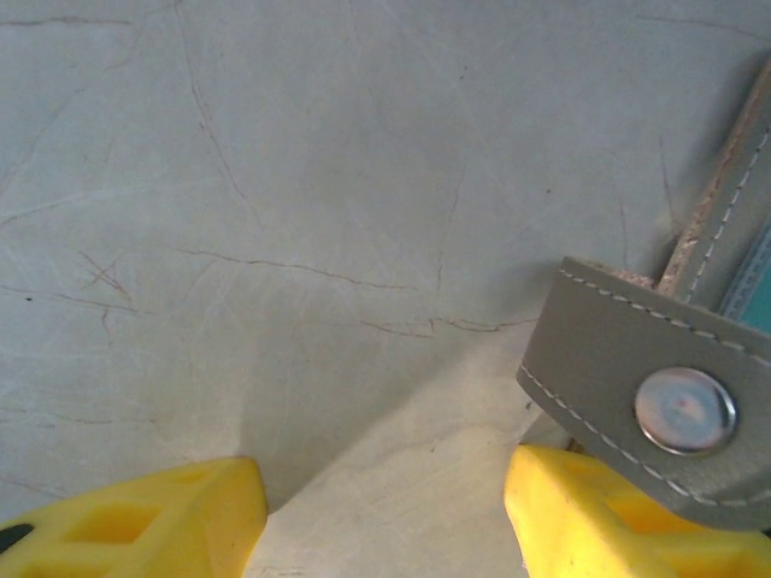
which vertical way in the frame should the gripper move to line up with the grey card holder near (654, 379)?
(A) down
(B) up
B
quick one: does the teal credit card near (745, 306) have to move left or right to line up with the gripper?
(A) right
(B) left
B
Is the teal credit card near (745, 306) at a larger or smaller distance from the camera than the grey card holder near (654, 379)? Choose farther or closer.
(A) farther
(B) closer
A
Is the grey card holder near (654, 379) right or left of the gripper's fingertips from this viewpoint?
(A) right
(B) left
A
